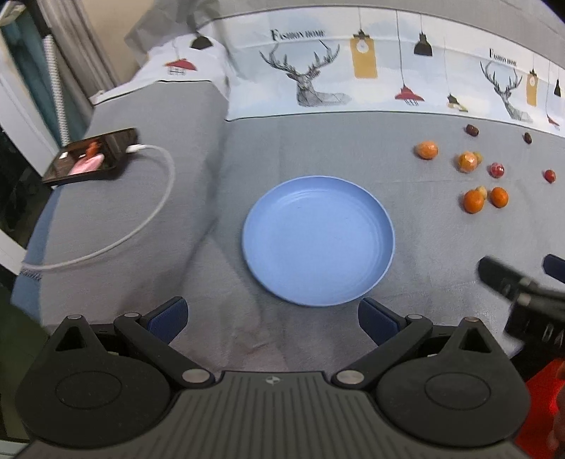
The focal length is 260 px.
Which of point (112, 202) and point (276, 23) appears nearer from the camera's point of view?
point (112, 202)

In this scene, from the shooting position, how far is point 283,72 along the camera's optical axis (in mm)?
549

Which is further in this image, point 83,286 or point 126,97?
point 126,97

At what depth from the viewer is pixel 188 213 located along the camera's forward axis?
293 mm

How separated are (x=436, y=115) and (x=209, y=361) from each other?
63.9 centimetres

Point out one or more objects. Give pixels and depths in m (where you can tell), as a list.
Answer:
- white cable (165, 197)
- phone (92, 157): 0.260 m
- empty light blue plate (318, 240): 0.351 m

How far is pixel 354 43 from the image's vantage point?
48.6 centimetres

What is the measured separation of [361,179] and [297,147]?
135 millimetres

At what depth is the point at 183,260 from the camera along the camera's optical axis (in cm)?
27.6

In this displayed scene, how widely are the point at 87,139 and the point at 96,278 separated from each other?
21.9 cm

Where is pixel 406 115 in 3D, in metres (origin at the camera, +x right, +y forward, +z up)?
(0.288, 0.482, 0.264)

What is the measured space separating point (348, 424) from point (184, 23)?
0.799 metres

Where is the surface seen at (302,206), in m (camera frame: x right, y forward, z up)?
(0.039, 0.380, 0.043)

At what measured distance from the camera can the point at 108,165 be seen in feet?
0.813

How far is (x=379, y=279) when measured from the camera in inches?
11.63

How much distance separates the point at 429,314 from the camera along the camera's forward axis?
0.278m

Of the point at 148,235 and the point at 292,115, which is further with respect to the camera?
the point at 292,115

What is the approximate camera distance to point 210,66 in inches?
17.85
